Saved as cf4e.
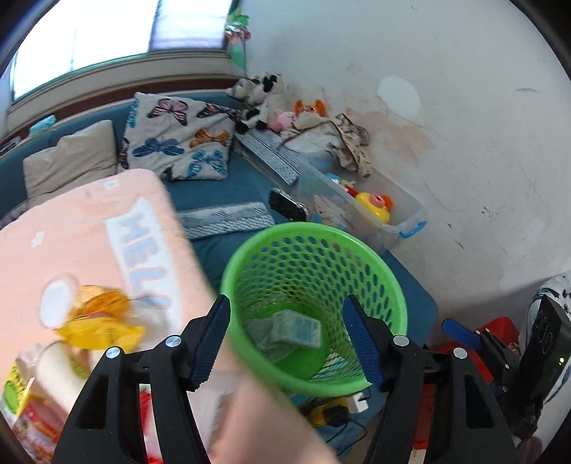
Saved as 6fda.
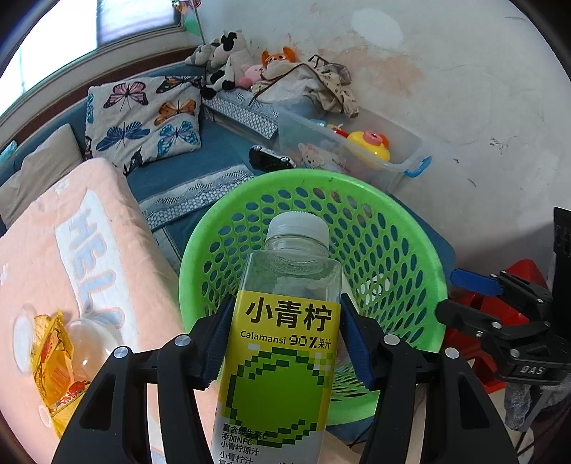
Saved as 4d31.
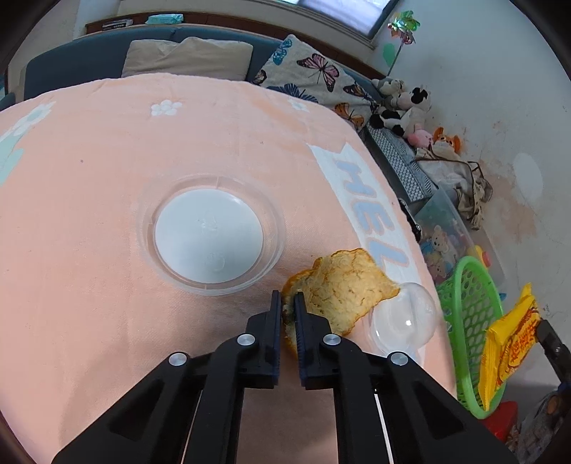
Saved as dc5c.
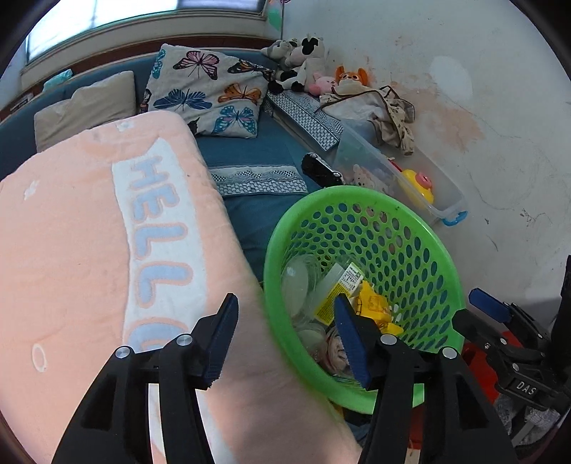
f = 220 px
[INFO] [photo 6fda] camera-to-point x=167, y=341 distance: 0.150 meters
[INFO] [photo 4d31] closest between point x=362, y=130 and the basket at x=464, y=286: the basket at x=464, y=286
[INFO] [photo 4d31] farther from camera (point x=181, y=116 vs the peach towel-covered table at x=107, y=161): point x=181, y=116
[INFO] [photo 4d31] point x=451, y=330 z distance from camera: 0.181 meters
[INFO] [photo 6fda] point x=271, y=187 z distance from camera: 0.260 meters
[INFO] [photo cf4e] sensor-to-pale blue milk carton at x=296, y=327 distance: 0.429 meters
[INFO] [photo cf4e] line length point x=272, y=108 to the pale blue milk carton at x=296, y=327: 1.066 meters
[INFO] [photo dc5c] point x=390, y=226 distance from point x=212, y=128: 0.824 meters
